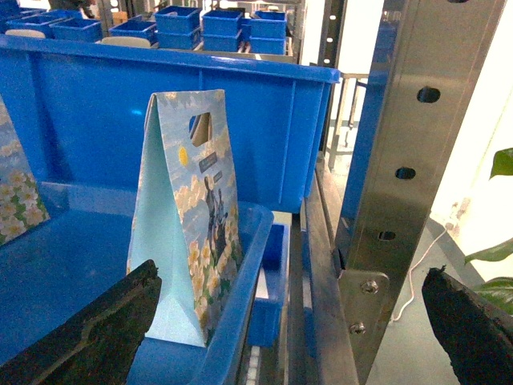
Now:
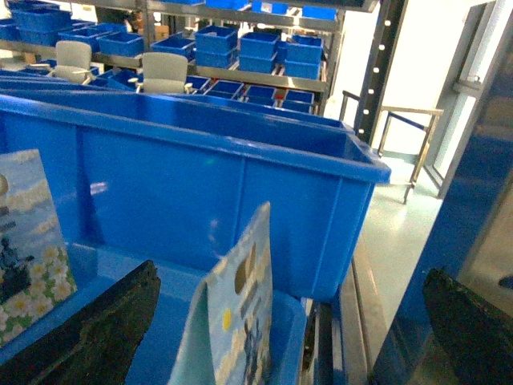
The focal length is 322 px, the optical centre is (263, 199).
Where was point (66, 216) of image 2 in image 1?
[31, 154]
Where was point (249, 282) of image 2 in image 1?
[207, 147]
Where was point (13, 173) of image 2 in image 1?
out of view
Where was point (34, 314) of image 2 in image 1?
[8, 233]
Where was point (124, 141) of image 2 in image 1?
[81, 66]
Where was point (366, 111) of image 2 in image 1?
[326, 60]
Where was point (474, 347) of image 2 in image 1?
on the gripper
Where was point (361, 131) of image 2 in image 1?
hidden
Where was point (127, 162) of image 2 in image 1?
[87, 88]
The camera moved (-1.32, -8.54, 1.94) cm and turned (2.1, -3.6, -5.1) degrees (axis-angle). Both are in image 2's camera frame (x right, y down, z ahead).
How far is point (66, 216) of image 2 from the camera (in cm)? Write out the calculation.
Same point in image 1: (31, 154)
Lens distortion: small
Without the rotation = (31, 154) rotated by (-2.1, 3.6, 5.1) degrees = (66, 149)
Parallax in y = 149 - 216 = -67 px
Pixels from centre = 149 - 199 = -50 px
Depth = (focal length * move down - pixels from centre * move ahead) / parallax = (322 * (-8.54) - (-50) * 1.94) / (-67) = (-2749.88 - (-97)) / (-67) = -2652.88 / (-67) = 39.6 cm
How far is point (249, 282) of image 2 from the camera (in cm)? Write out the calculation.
Same point in image 1: (207, 147)
Lens distortion: small
Without the rotation = (207, 147) rotated by (-2.1, 3.6, 5.1) degrees = (232, 156)
Parallax in y = 156 - 282 = -126 px
Pixels from centre = 156 - 199 = -43 px
Depth = (focal length * move down - pixels from centre * move ahead) / parallax = (322 * (-8.54) - (-43) * 1.94) / (-126) = (-2749.88 - (-83.42)) / (-126) = -2666.46 / (-126) = 21.2 cm
